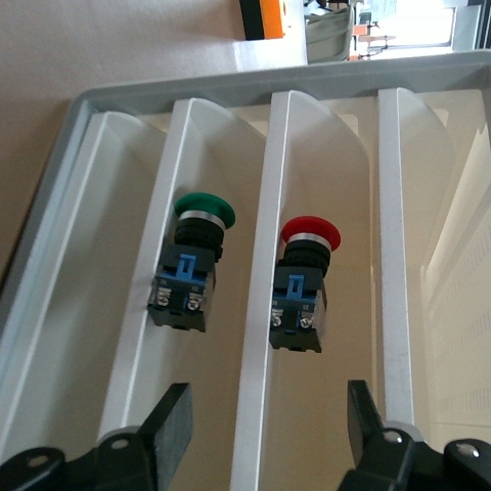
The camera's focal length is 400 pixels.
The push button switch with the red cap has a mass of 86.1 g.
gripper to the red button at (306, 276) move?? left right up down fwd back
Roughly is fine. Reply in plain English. It's 2 cm right, 4 cm up and 5 cm forward.
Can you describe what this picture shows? A robot gripper is held over a pale bin split into compartments, with a green push button switch in one and a red one in another.
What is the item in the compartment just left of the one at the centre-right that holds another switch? A green push button switch
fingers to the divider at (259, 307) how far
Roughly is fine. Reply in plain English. 5 cm away.
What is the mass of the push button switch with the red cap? The push button switch with the red cap has a mass of 86.1 g.
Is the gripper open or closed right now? The gripper is open, with its two fingers wide apart.
